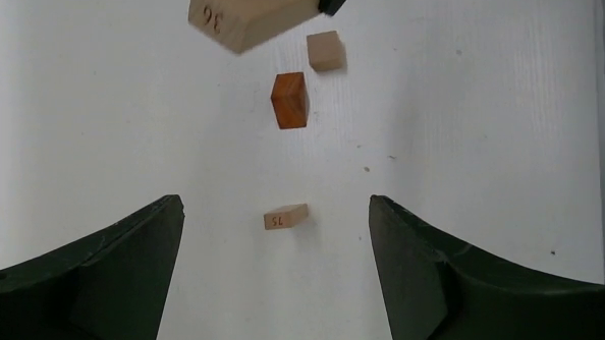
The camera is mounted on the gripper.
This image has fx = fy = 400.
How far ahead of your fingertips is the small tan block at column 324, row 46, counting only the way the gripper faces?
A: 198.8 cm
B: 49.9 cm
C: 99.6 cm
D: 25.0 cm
D

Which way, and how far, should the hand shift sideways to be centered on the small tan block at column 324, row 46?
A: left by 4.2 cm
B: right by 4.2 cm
B

